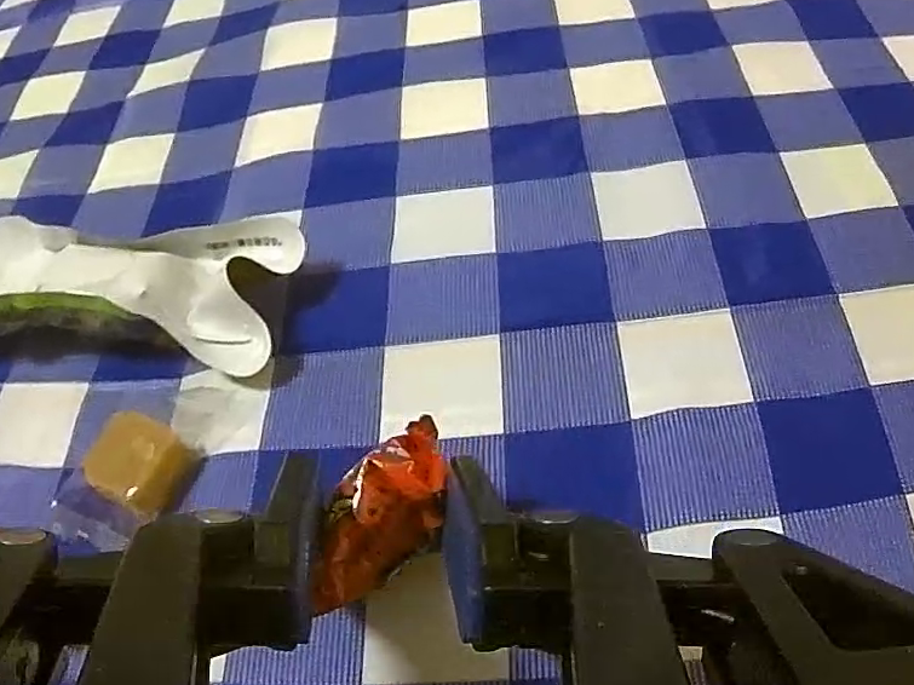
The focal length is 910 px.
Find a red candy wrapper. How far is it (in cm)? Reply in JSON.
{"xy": [385, 512], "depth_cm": 13.6}
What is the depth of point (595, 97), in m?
0.270
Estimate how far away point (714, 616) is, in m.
0.081
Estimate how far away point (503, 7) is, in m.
0.320
